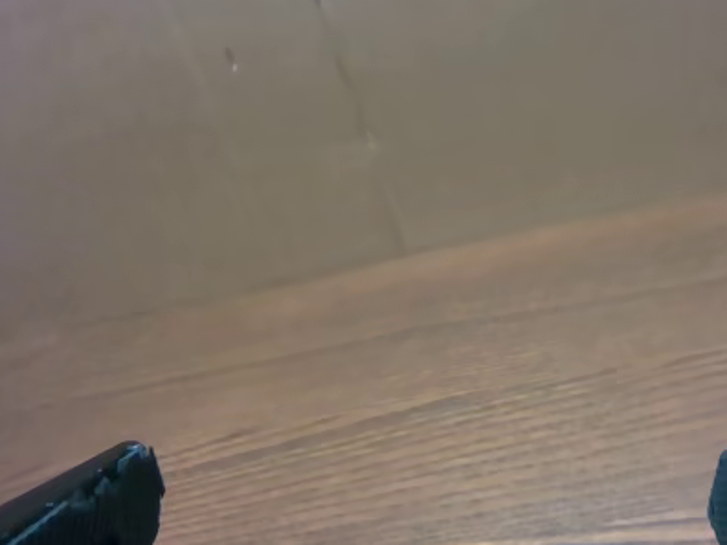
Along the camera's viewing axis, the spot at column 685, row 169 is 55 cm out.
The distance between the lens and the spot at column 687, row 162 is 55 cm.
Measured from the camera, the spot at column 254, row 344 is 58 cm away.
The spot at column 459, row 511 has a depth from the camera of 32 cm.
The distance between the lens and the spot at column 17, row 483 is 50 cm.
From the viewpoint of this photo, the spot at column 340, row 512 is 35 cm away.
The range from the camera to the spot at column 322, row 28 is 55 cm.
